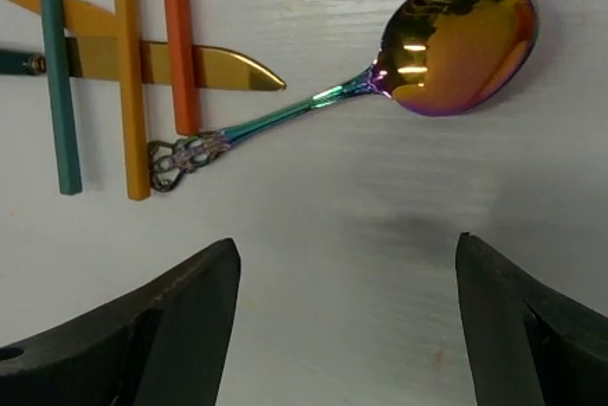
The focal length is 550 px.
i'm wondering: would 40 millimeters forward take the fingertips past the gold blade at 220,70?
no

Toward which side of the picture must the thin orange stick at 131,74 be pushed to come into line with the gripper?
right

Should the robot shift its gripper right or left to make more space between the gripper and the gold blade at 220,70?
right

